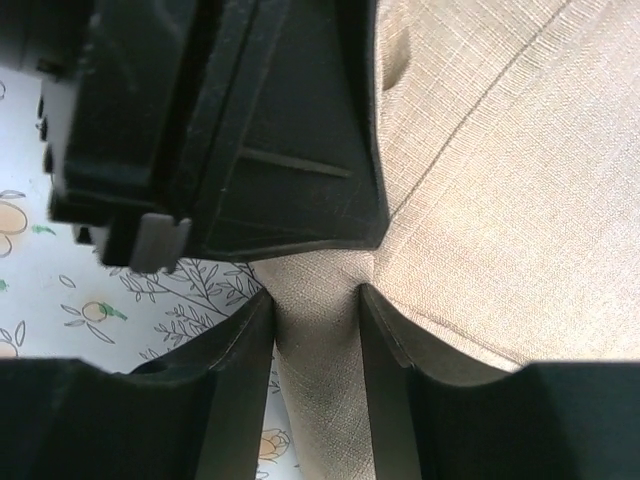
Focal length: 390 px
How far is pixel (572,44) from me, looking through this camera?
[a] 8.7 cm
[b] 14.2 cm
b
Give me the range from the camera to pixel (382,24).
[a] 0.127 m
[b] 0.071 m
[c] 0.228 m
a
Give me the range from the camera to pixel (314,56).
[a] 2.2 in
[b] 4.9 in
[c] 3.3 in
c
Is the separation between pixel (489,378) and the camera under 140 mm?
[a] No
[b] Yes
b
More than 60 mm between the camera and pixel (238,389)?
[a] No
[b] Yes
b
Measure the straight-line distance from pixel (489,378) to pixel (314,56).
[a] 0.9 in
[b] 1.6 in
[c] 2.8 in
c
